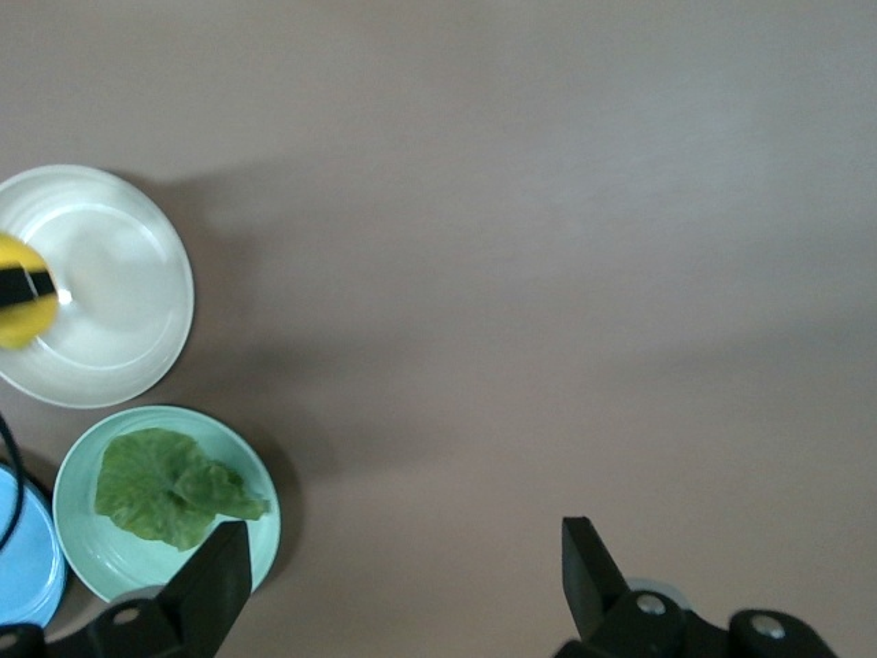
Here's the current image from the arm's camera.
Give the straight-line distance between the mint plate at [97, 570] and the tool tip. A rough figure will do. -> 17 inches
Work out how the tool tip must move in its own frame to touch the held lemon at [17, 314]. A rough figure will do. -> left: 12 inches, up: 2 inches, forward: 9 inches
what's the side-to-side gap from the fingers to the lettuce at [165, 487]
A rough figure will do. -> left: 9 inches
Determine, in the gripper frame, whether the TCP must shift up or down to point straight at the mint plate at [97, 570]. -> down
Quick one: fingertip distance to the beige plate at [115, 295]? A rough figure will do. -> 15 inches
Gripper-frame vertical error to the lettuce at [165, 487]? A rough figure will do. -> down: 4 inches
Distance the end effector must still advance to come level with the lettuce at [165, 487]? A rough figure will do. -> 11 inches
